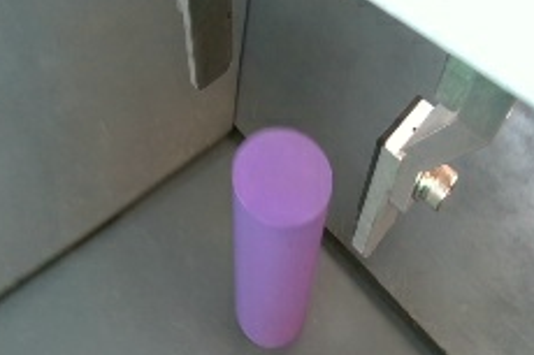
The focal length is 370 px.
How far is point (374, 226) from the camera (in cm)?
13.1
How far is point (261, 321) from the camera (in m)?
0.22
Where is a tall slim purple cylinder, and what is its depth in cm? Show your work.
Location: (282, 182)
Endpoints: (235, 237), (319, 237)
Size in the image = 319 - 235 = 84 px
True size: about 4.2 cm
Distance = focal length * true size / size in the image = 370 * 4.2 / 84 = 18.5 cm
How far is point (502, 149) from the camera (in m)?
0.22
